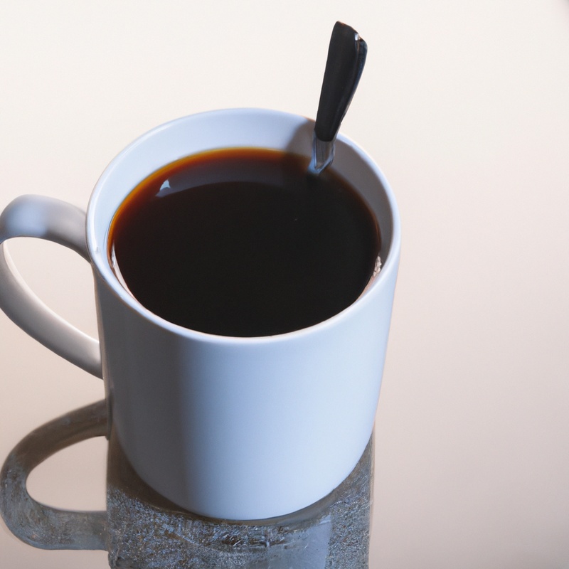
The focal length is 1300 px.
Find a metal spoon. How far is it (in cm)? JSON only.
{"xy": [336, 92], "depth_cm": 36.1}
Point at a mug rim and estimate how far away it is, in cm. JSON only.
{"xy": [184, 331], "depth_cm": 31.3}
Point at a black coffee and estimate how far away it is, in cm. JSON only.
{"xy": [244, 242], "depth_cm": 37.7}
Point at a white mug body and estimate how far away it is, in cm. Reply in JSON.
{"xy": [235, 383], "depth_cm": 32.3}
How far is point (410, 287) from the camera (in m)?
0.490
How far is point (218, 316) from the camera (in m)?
0.355
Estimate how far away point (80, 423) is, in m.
0.438
